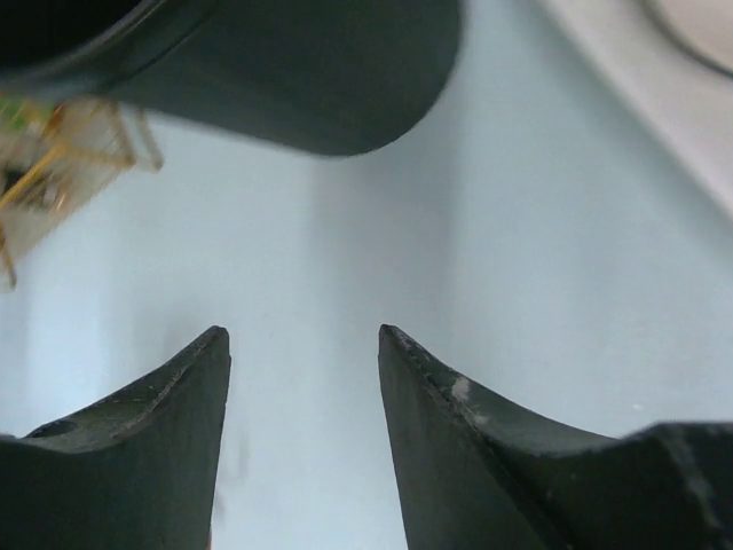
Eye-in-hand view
To be level with the white dish near (714, 115), the gripper must still advance 17.6 centimeters.
For alignment with the white dish near (714, 115), the direction of travel is right.
